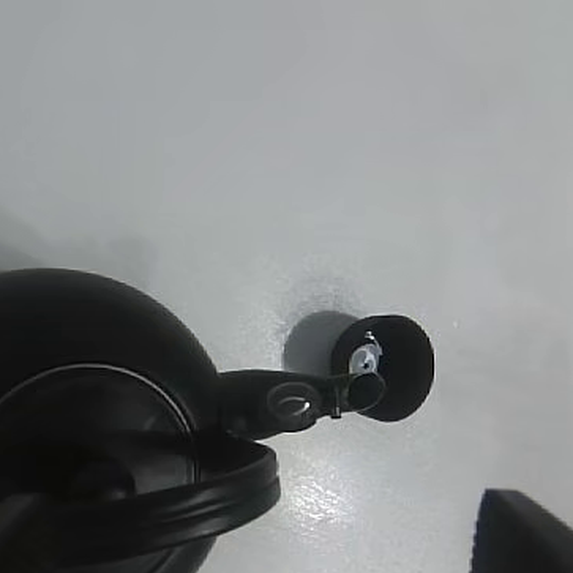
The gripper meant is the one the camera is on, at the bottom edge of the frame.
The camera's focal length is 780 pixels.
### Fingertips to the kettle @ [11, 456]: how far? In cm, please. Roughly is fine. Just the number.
12

